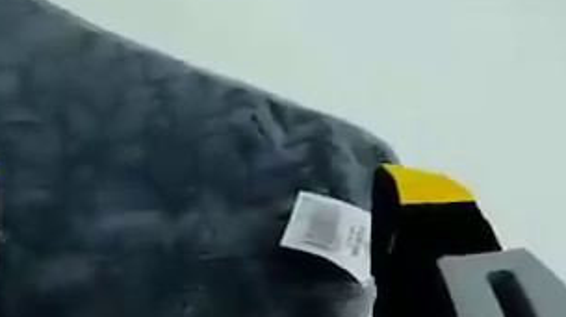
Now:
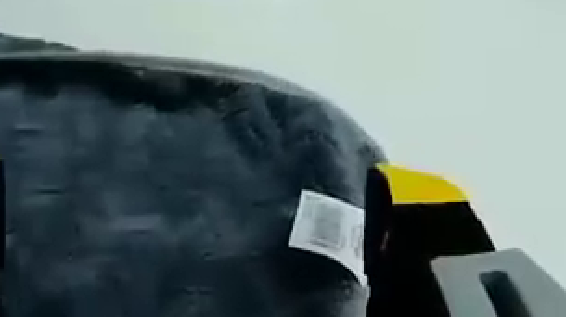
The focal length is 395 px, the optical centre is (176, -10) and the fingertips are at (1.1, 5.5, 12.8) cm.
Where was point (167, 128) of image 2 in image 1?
[162, 123]
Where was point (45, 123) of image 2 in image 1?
[38, 115]
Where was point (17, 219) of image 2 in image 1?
[10, 218]
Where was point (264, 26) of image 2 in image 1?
[263, 15]
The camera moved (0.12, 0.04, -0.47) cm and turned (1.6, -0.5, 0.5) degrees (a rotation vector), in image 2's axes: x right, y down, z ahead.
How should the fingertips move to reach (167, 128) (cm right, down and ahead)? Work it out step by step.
Same point in image 1: (162, 123)
Lens distortion: small
Corrected for the turn = (162, 123) rotated by (-1.6, 0.5, -0.5) degrees = (167, 135)
Shift in y = 135 - 128 = 7 px, too small to triangulate
Estimated depth ≈ 20.4 cm
Right of the camera ≈ -0.5 cm
Down from the camera ≈ 7.5 cm
From the fingertips = (right, down, depth) - fingertips = (-0.5, 7.5, 20.4) - (1.1, 5.5, 12.8) = (-1.6, 2.0, 7.6) cm
Between the fingers? no
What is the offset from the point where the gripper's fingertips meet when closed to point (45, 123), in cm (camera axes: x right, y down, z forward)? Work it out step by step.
Same point in image 1: (38, 115)
Lens distortion: too large to triangulate
Estimated depth ≈ 21.1 cm
Right of the camera ≈ -7.6 cm
Down from the camera ≈ 7.7 cm
From the fingertips = (right, down, depth) - fingertips = (-7.6, 7.7, 21.1) - (1.1, 5.5, 12.8) = (-8.7, 2.2, 8.3) cm
Between the fingers? no
